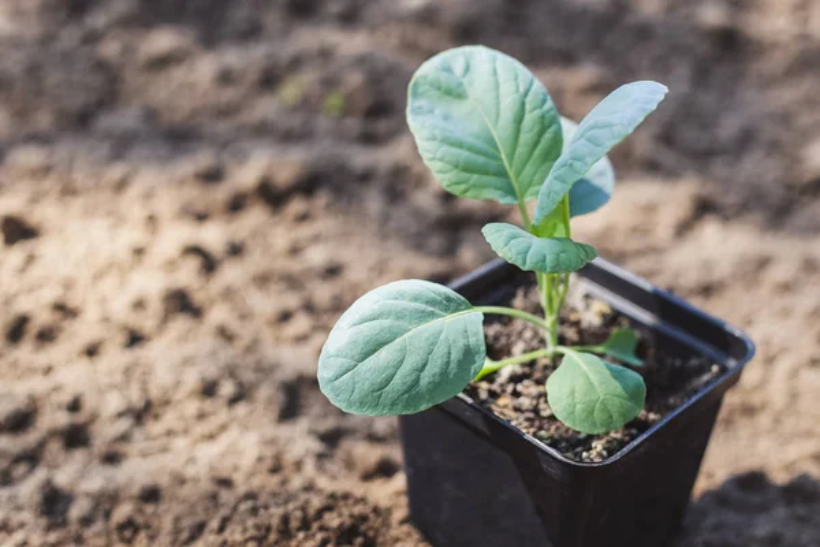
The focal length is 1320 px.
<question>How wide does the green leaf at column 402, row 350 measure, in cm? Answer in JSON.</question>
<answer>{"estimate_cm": 3.6}</answer>
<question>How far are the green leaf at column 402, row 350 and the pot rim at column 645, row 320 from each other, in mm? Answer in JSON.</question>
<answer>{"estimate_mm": 118}</answer>
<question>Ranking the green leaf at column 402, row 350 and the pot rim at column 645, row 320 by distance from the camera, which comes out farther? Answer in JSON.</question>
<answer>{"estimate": "pot rim"}</answer>
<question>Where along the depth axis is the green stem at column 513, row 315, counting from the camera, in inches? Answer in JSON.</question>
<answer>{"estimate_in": 16.4}</answer>
